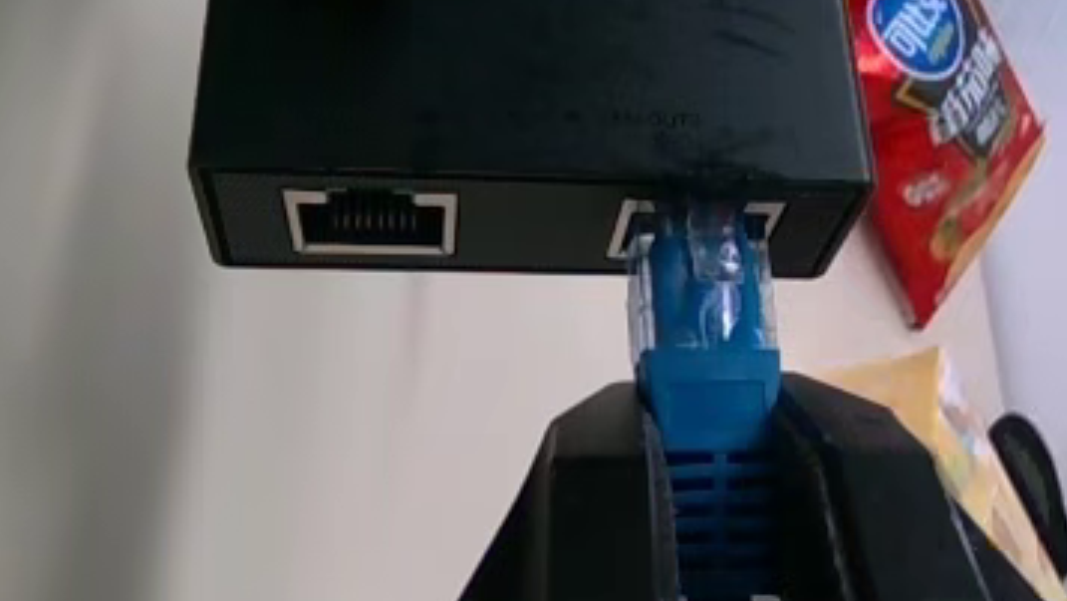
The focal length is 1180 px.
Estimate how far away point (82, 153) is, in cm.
22.0
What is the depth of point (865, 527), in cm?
7.2
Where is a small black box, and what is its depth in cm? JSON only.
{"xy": [530, 13], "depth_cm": 11.4}
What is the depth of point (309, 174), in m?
0.10
